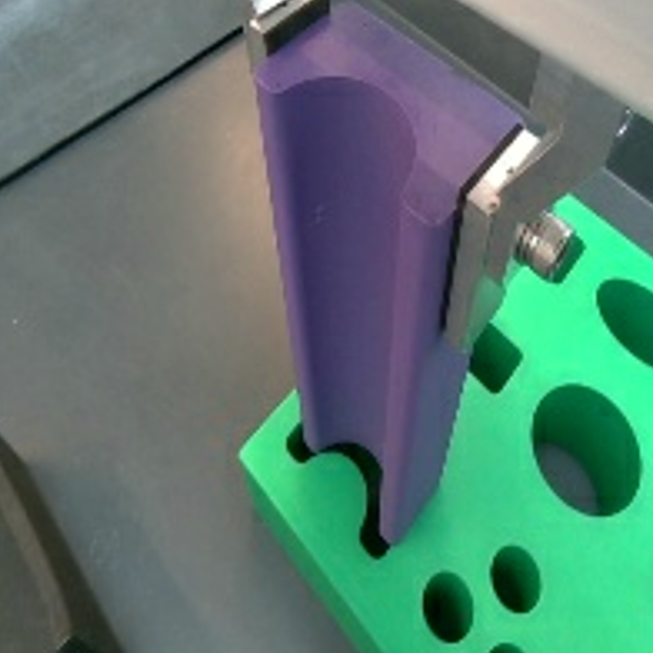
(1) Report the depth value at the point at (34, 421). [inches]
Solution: 12 in
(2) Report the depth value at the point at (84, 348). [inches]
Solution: 13 in
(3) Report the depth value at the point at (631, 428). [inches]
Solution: 10 in
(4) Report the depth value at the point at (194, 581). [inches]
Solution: 10 in
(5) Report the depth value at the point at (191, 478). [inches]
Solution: 11 in
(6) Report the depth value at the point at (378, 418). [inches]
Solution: 8 in
